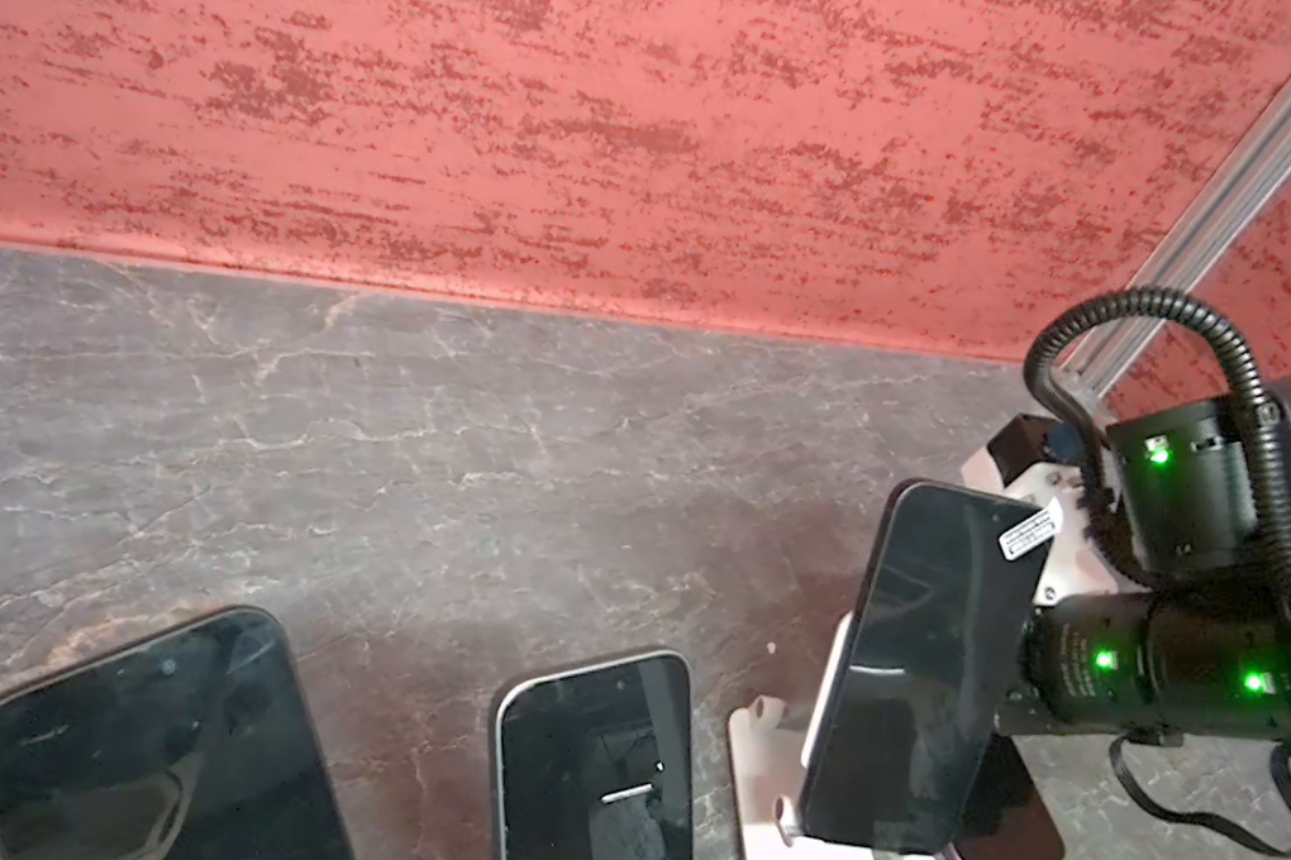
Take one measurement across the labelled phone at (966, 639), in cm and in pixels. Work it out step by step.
Real size ≈ 14.7 cm
Edge pixels: (923, 854), (995, 496)
Size in the image = √((995 - 923)² + (854 - 496)²) = 365 px
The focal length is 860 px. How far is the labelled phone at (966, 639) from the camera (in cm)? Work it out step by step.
Distance = focal length · real size / size in the image = 860 · 14.7 / 365 = 34.6 cm
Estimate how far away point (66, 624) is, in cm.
37.7
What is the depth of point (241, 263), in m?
0.592
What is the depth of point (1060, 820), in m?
0.460
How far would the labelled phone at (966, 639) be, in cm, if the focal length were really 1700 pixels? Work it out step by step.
Distance = focal length · real size / size in the image = 1700 · 14.7 / 365 = 68.5 cm
